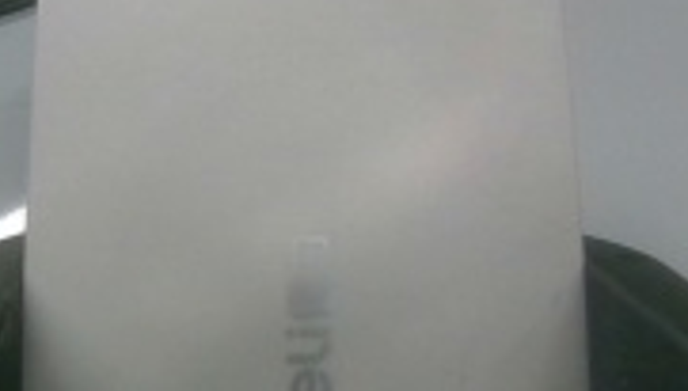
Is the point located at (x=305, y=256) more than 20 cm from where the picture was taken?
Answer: no
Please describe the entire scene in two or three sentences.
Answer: A pale grey, flat surface with straight side edges fills most of the view, and grey lettering runs sideways near the bottom. Dark, curved shapes appear at the lower left and lower right, against a lighter bluish-grey background. The image is blurry and softly lit.
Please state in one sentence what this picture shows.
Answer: The picture shows a close, blurry view of a pale grey, flat-faced object with faint sideways lettering, with dark shapes visible on either side.
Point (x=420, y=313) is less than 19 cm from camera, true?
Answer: yes
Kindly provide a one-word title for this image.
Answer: Closeup
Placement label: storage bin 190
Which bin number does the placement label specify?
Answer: Bin 190
